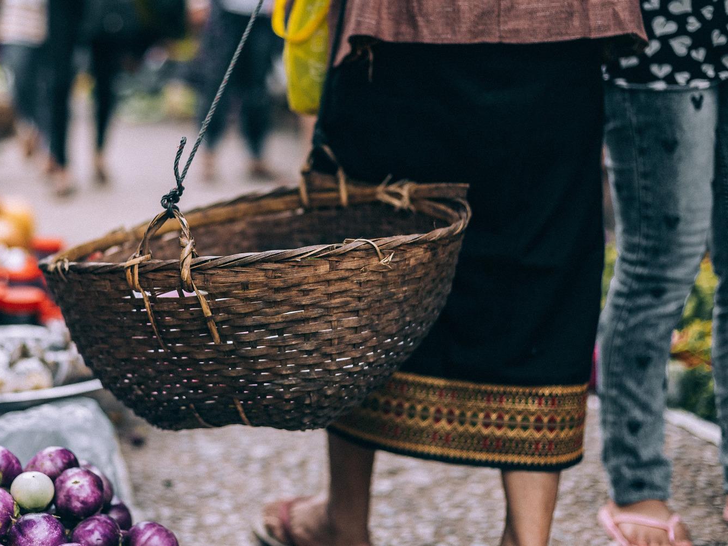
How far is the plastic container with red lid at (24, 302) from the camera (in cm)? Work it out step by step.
Edges: (1, 300), (46, 300)
True span ≈ 15.6 cm
Span in pixels = 46 − 1 = 45 px
Focal length ≈ 890 px
Distance = focal length × true span ÷ span in pixels = 890 × 15.6 ÷ 45 = 308.5 cm
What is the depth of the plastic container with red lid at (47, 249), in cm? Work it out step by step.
Edges: (30, 246), (64, 246)
True span ≈ 13.4 cm
Span in pixels = 64 − 30 = 34 px
Distance = focal length × true span ÷ span in pixels = 890 × 13.4 ÷ 34 = 350.8 cm
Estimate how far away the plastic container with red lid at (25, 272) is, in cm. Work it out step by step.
Edges: (6, 271), (42, 271)
True span ≈ 13.0 cm
Span in pixels = 42 − 6 = 36 px
Distance = focal length × true span ÷ span in pixels = 890 × 13.0 ÷ 36 = 321.4 cm
